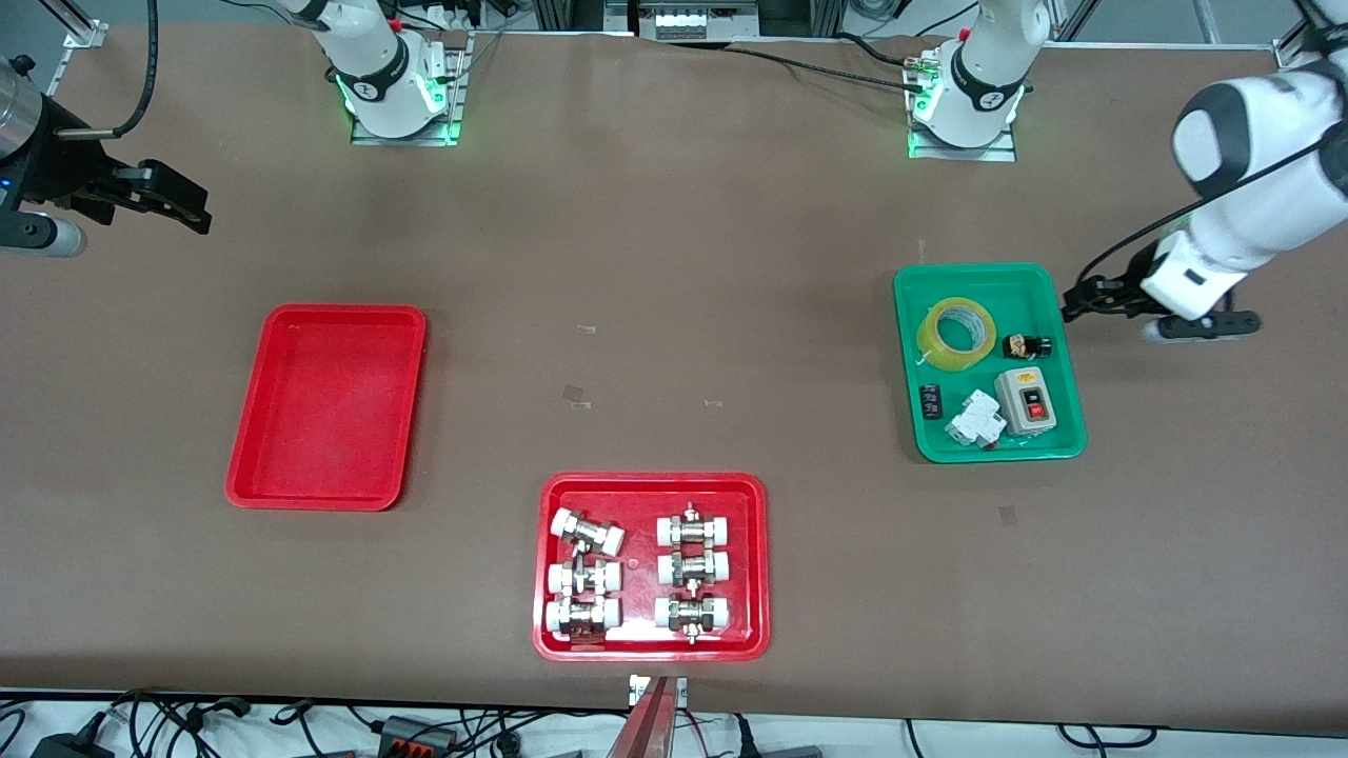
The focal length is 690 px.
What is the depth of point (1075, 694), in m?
0.966
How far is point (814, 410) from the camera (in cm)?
110.3
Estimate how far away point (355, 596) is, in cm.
100.8
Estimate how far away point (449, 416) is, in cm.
110.1
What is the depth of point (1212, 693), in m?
0.967
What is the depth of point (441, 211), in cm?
122.2
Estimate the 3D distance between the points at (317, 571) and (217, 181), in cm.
74.2
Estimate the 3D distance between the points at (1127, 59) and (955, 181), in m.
0.464
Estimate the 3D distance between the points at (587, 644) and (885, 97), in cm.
109.5
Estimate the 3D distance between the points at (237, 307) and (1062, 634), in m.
1.399
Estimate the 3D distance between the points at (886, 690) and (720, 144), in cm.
93.9
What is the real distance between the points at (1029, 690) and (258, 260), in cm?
140.0
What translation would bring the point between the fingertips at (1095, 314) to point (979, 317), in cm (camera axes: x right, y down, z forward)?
-7.9, -1.1, 17.3
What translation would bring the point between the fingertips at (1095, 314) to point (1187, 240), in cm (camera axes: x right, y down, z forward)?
-3.3, -5.7, -20.9
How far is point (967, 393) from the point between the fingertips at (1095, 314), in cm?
22.2
